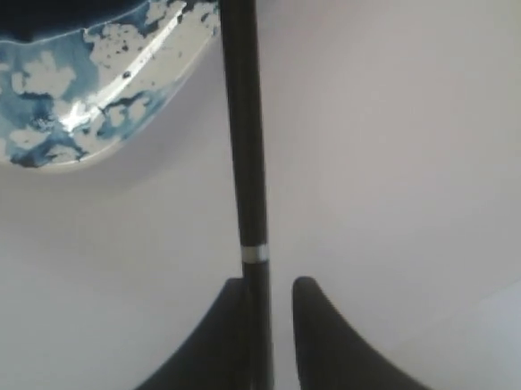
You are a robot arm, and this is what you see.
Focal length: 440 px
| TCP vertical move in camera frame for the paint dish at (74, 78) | up |
